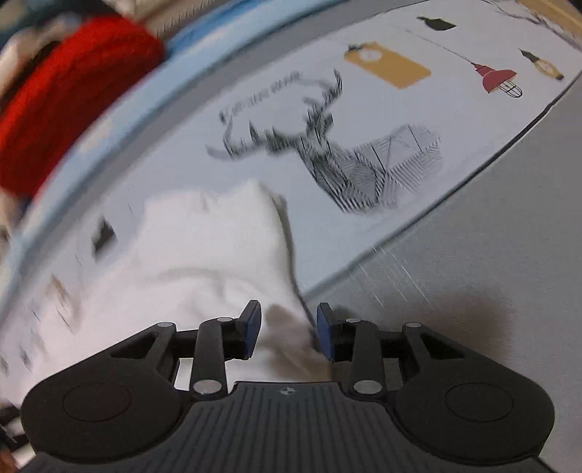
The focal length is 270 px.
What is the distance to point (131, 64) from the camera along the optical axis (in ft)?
1.44

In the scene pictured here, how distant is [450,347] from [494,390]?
0.03 metres

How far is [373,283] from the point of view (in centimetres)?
18.4

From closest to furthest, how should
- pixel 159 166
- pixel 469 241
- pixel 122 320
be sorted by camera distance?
pixel 469 241 → pixel 122 320 → pixel 159 166

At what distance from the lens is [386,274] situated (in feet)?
0.60

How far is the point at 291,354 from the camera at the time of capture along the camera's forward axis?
0.15m

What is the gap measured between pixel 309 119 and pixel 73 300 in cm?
40.5

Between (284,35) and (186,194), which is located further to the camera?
(284,35)

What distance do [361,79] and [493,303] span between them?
0.27m

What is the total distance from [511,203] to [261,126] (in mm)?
263

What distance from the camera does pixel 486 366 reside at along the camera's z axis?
0.182ft

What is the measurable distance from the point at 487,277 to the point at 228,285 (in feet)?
0.63

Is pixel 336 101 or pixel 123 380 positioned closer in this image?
pixel 123 380

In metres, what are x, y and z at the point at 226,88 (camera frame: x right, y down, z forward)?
(-0.094, -0.234, 0.351)

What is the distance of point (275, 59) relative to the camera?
34.1cm

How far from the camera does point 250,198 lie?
0.818ft

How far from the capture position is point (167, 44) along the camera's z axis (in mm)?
588

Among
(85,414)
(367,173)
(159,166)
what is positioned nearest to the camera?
(85,414)

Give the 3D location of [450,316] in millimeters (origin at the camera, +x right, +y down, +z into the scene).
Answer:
(109, 48, 156)

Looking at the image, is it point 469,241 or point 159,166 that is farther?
point 159,166

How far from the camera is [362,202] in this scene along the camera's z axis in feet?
0.69

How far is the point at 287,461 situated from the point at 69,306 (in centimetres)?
42.9

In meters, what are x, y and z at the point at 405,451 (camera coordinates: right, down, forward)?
(0.021, 0.038, 0.036)
